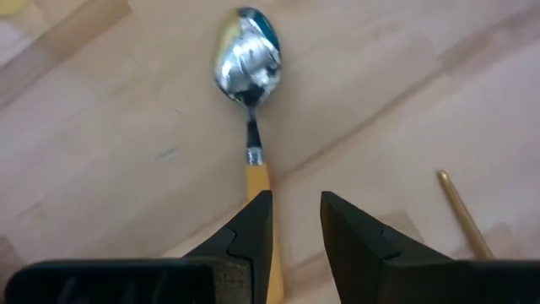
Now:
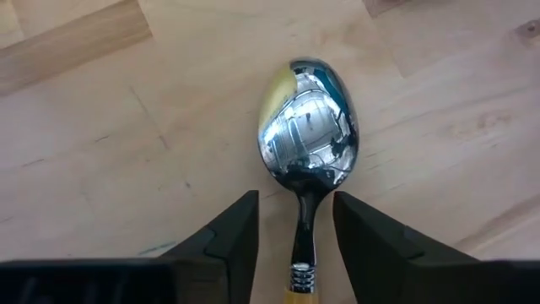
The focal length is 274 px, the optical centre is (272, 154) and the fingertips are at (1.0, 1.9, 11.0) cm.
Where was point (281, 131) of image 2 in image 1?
[232, 64]
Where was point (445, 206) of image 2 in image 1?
[351, 100]
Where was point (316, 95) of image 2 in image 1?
[256, 36]
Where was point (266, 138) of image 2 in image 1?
[221, 71]
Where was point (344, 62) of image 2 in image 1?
[272, 6]
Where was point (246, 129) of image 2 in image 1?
[207, 66]
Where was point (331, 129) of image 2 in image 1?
[267, 60]
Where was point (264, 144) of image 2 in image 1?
[220, 75]
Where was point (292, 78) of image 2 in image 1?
[237, 24]
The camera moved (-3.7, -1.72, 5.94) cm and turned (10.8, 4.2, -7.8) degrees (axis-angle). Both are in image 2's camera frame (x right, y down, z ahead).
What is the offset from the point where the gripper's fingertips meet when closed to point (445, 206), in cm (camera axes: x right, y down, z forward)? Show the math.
Match in image 1: (351, 100)
Lens distortion: small
Without the rotation = (351, 100) rotated by (-10.8, -4.2, 7.8) degrees = (332, 162)
Shift in x = 332 − 445 = -113 px
Pixels from centre = 332 − 272 = 60 px
Depth = (focal length × move right − pixels from centre × move ahead) / shift = (274 × (-3.7) − 60 × 5.94) / (-113) = (-1013.8 − 356.4) / (-113) = -1370.2 / (-113) = 12.1 cm
Right of the camera = (x − centre x) × depth / focal length = (445 − 272) × 12.1 / 274 = 7.6 cm
Down from the camera = (y − centre y) × depth / focal length = (206 − 154) × 12.1 / 274 = 2.3 cm
From the fingertips = (right, down, depth) − fingertips = (7.6, 2.3, 12.1) − (1.0, 1.9, 11.0) = (6.6, 0.4, 1.1) cm
Between the fingers? no
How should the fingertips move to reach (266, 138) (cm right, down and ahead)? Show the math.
Match in image 1: (221, 71)
Lens distortion: small
Without the rotation = (221, 71) rotated by (-10.8, -4.2, 7.8) degrees = (210, 117)
Shift in x = 210 − 266 = -56 px
Pixels from centre = 210 − 272 = -62 px
Depth = (focal length × move right − pixels from centre × move ahead) / shift = (274 × (-3.7) − (-62) × 5.94) / (-56) = (-1013.8 − (-368.28)) / (-56) = -645.52 / (-56) = 11.5 cm
Right of the camera = (x − centre x) × depth / focal length = (266 − 272) × 11.5 / 274 = -0.3 cm
Down from the camera = (y − centre y) × depth / focal length = (138 − 154) × 11.5 / 274 = -0.7 cm
From the fingertips = (right, down, depth) − fingertips = (-0.3, -0.7, 11.5) − (1.0, 1.9, 11.0) = (-1.3, -2.6, 0.5) cm
Between the fingers? no
